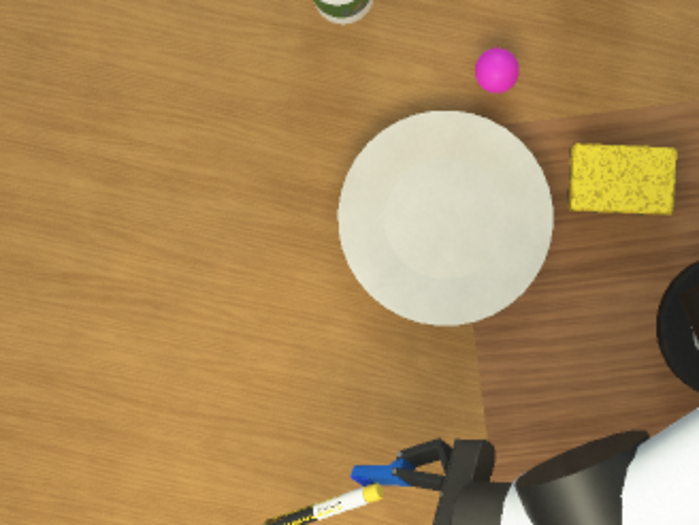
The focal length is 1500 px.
Q: Could you estimate how far the ball located at (497, 71) is from the camera? Reply in plain English.
A: It's about 4.6 feet away.
Q: How much more remote from the camera is point (388, 220) than point (454, 508)? Reply in plain English.
A: Approximately 0.9 feet.
Q: camera to point (429, 167) distance pls
Reply in plain English.
A: Approximately 4.8 feet.
Q: depth of point (463, 289)
Reply in plain English.
A: Approximately 4.7 feet.
Q: What's the range from the camera to point (86, 237)? Reply in plain English.
A: The camera is 4.8 feet from point (86, 237).
Q: closest to cam between point (423, 508) and point (651, 521)? Reply in plain English.
A: point (651, 521)
